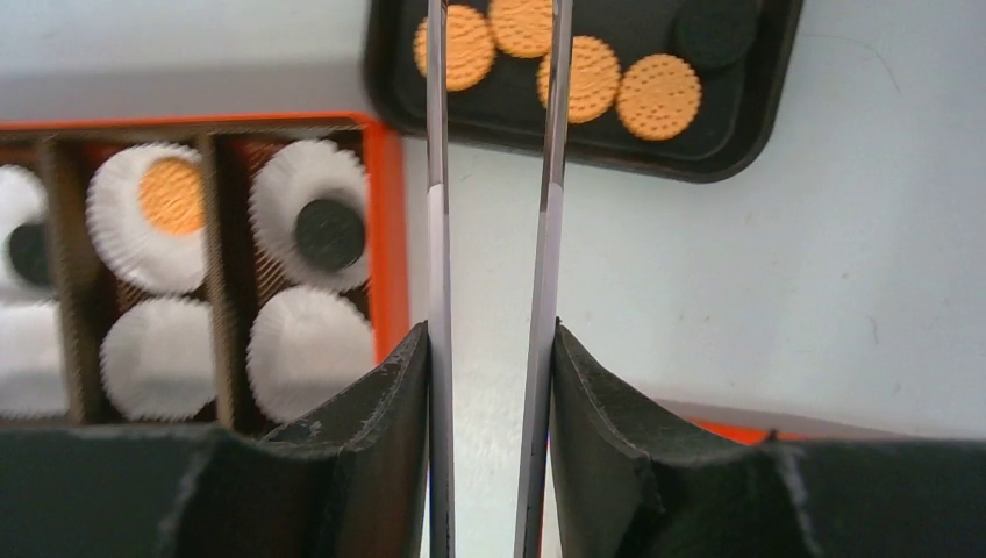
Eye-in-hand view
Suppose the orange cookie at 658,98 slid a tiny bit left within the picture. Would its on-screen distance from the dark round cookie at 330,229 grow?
No
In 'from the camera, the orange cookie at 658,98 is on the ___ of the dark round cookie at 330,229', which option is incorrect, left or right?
Left
